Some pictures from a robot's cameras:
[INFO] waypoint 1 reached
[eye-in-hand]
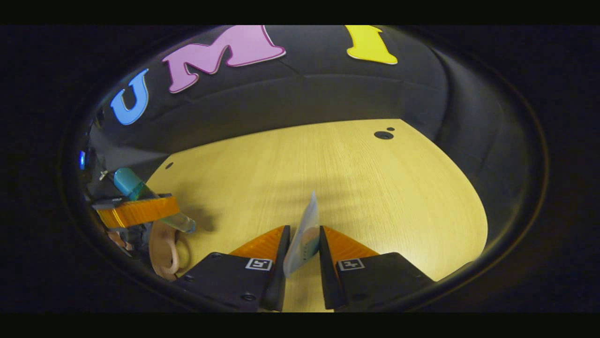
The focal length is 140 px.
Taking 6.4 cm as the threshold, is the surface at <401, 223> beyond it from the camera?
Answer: Yes.
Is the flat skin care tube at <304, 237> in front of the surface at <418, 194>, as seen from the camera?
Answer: Yes.
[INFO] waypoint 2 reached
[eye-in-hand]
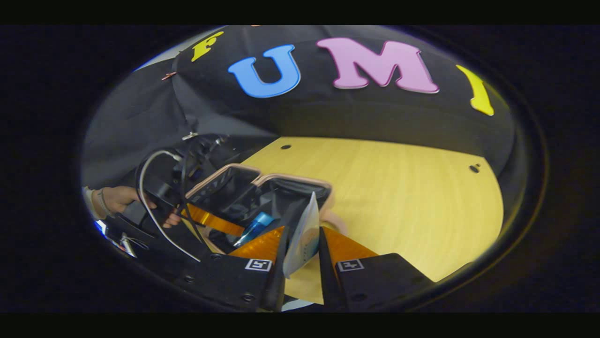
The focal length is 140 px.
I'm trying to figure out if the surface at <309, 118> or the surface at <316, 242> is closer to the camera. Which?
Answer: The surface at <316, 242>.
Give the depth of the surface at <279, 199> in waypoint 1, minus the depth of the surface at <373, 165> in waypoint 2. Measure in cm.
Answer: -20.7 cm.
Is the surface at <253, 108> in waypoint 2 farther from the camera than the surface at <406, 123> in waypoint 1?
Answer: Yes.
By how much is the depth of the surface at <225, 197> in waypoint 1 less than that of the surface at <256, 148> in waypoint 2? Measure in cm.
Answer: 51.2 cm.
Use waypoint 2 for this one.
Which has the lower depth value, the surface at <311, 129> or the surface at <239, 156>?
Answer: The surface at <311, 129>.
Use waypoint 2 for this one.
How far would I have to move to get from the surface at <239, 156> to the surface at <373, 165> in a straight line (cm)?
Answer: About 68.6 cm.
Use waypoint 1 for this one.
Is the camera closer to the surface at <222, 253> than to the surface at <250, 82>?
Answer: Yes.
